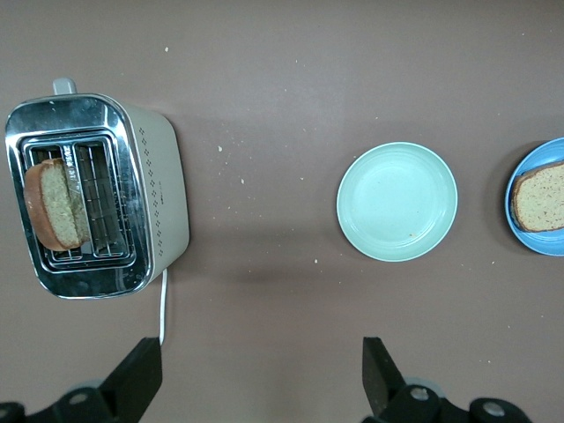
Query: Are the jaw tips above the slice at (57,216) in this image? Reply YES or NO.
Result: NO
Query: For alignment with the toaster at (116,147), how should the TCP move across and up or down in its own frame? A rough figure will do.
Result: left by 0.19 m, up by 0.12 m
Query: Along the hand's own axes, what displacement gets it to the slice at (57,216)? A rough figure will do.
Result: left by 0.24 m, up by 0.04 m, forward by 0.22 m
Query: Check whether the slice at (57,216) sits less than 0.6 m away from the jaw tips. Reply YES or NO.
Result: YES
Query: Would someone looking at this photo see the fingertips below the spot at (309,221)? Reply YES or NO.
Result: YES
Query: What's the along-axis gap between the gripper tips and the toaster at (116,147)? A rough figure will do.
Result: 0.24 m
